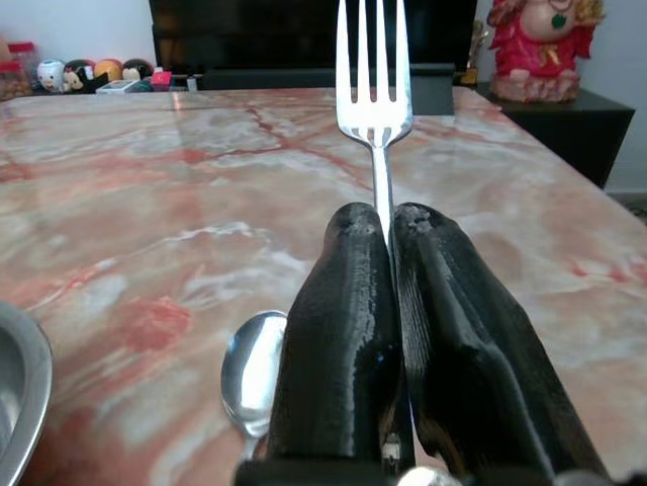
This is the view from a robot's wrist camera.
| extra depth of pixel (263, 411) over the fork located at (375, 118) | 1.0 inches |
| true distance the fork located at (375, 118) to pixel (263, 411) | 4.4 inches |
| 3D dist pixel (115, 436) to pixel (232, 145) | 13.9 inches |
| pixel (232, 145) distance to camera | 18.2 inches |
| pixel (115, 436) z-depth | 6.4 inches |
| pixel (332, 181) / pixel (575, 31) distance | 49.4 inches |
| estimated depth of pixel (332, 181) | 14.5 inches |
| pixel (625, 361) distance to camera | 7.5 inches |
